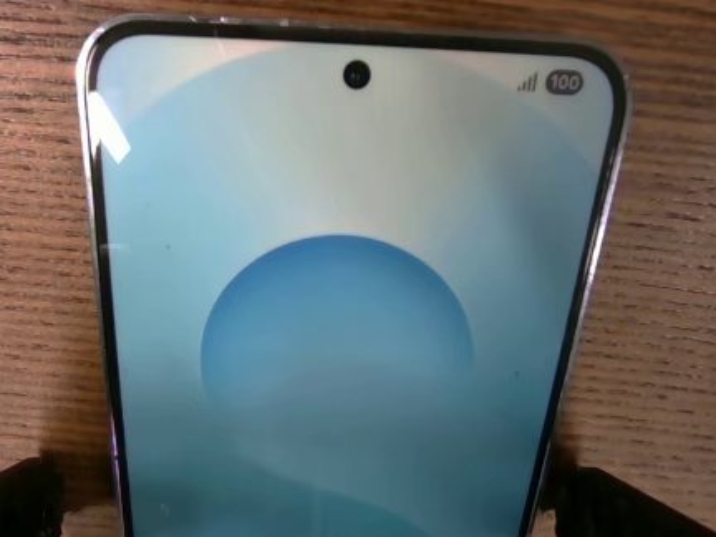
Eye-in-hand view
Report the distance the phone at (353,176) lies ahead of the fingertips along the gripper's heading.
0.007 meters
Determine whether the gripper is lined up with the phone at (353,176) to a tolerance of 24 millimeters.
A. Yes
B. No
B. No
